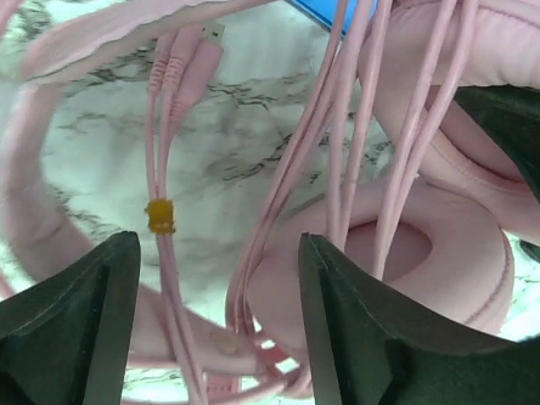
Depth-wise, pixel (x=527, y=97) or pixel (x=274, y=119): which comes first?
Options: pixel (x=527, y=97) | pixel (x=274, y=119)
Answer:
pixel (x=527, y=97)
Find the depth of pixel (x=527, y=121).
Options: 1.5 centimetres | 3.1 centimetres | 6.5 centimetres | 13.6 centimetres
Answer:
13.6 centimetres
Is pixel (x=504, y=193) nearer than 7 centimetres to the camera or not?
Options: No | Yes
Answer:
No
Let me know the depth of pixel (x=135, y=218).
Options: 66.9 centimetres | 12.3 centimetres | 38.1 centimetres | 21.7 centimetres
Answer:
21.7 centimetres
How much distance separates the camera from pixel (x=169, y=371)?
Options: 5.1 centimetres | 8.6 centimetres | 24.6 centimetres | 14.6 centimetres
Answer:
24.6 centimetres
